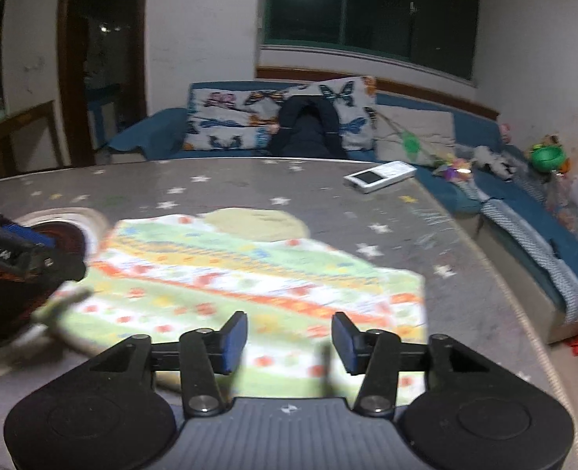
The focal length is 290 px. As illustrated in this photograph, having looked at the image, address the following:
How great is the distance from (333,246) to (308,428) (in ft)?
0.799

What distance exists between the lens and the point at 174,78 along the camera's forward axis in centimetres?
152.9

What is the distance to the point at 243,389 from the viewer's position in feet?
0.513

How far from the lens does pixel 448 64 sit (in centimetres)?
191.1

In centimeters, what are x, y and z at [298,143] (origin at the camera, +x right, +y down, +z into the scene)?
(3.9, -40.3, 123.4)

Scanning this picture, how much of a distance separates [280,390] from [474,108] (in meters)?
2.354

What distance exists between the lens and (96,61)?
2262mm

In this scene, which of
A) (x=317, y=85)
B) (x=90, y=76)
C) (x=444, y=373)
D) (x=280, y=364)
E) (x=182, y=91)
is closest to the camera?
(x=444, y=373)

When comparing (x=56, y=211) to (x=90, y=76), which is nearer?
(x=56, y=211)

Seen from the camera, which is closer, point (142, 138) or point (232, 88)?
point (142, 138)

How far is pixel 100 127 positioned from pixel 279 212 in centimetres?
277.7

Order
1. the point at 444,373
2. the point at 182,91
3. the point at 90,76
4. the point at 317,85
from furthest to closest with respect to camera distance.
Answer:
the point at 90,76, the point at 182,91, the point at 317,85, the point at 444,373

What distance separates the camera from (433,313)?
0.217 meters

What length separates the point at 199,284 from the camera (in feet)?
0.670

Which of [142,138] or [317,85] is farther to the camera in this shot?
[317,85]

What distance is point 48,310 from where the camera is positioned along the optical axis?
0.164m

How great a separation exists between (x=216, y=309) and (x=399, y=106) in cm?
160.8

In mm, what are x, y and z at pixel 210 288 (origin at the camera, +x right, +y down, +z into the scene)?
(-58, 39, 203)

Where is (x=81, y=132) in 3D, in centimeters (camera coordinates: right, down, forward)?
(-163.9, -82.8, 175.7)

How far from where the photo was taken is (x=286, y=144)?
1.244 m

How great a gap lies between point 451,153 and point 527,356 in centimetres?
154.3

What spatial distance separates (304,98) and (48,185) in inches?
41.90

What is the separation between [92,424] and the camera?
0.038 meters
